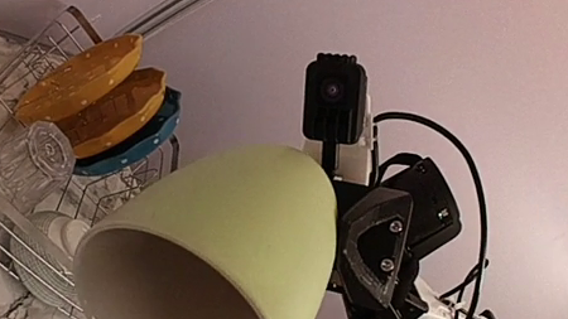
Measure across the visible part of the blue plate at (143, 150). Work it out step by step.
True span ≈ 14.8 cm
Edges: (90, 176), (180, 104)
Span in the image = √((180 − 90)² + (176 − 104)²) = 115 px
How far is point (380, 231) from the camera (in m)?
0.215
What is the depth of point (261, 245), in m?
0.117
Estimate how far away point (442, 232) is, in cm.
31.4
